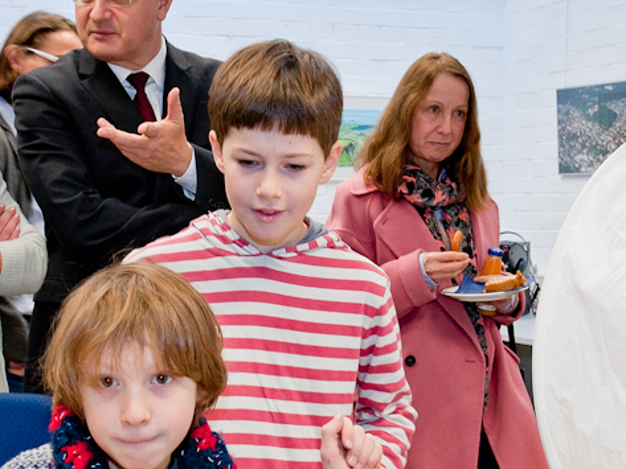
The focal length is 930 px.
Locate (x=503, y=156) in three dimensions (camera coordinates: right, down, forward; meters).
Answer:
(1.06, -0.43, 5.16)

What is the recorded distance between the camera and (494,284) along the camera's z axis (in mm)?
2146

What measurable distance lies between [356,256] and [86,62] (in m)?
0.77

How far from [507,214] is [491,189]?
178mm

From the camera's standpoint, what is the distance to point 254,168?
119cm

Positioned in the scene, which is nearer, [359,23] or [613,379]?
[613,379]

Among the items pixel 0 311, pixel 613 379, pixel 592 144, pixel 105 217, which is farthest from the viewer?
pixel 592 144

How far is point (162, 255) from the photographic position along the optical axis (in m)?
1.23

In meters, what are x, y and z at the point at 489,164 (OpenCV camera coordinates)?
(0.98, -0.39, 5.18)

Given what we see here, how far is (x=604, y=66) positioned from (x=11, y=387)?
336 centimetres

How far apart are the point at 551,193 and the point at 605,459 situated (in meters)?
4.28

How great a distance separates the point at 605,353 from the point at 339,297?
0.55 metres

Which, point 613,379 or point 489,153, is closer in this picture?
point 613,379

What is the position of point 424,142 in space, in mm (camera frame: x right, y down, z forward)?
(277, -231, 2320)

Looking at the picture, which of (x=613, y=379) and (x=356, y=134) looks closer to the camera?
(x=613, y=379)

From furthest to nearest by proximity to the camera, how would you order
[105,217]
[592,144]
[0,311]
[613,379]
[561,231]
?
[592,144] > [0,311] > [105,217] > [561,231] > [613,379]

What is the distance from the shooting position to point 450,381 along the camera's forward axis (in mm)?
2224

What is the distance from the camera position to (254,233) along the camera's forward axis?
3.95 feet

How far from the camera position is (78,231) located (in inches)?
63.9

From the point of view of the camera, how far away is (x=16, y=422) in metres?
1.14

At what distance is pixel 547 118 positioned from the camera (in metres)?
4.90

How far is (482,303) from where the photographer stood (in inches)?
87.9

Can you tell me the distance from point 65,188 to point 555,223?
3.60 m
